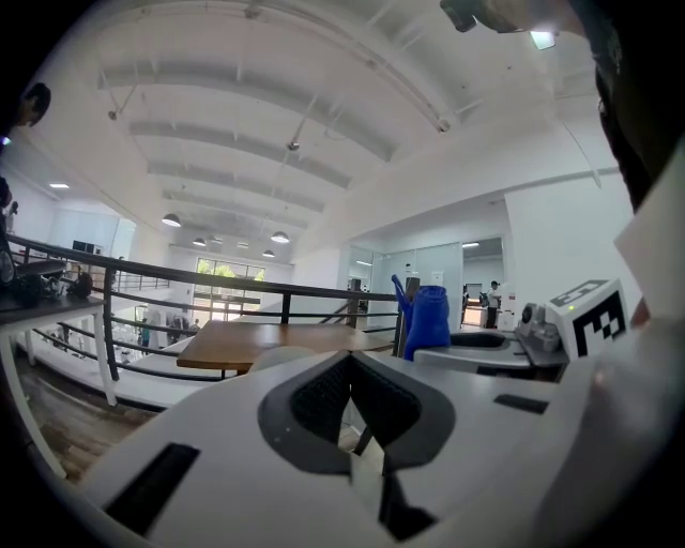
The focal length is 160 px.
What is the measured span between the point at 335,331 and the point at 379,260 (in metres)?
4.435

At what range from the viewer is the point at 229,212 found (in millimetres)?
4700

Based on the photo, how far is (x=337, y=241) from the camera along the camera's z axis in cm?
394.4

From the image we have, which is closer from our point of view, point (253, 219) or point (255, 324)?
point (255, 324)

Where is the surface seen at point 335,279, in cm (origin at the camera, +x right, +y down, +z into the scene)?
(-28.7, 15.7, 421.2)

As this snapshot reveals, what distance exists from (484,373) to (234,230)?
7.519 m

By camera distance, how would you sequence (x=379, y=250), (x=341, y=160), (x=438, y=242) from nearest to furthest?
1. (x=341, y=160)
2. (x=438, y=242)
3. (x=379, y=250)

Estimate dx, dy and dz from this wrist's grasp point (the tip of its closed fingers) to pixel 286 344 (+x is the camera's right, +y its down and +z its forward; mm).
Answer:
(-301, 289, 617)

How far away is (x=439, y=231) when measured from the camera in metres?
3.573

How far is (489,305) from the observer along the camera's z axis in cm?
375.4

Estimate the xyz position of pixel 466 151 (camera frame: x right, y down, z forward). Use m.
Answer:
(1.540, -1.583, 1.509)

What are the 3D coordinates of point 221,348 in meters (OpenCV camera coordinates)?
(-0.502, 0.299, 0.521)

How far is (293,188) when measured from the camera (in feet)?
13.689

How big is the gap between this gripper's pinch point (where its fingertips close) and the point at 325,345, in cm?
75.2

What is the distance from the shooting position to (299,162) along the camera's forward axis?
10.476ft

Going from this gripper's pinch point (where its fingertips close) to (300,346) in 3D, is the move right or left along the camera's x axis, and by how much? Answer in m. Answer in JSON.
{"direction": "left", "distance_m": 0.231}

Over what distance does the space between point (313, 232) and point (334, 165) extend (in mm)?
2512

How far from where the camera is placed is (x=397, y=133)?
2222mm

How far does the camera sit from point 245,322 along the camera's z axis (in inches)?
37.60

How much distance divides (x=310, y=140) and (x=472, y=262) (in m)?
7.102

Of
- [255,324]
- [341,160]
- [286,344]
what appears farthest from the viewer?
[341,160]

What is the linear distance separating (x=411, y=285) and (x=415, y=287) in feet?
0.217

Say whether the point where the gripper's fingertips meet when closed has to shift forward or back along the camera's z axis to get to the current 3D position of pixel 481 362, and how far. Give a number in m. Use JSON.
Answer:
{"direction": "back", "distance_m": 0.020}

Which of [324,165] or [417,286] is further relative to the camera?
[324,165]

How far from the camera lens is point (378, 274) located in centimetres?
527.3

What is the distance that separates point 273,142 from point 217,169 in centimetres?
190.6

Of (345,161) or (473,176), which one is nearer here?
(473,176)
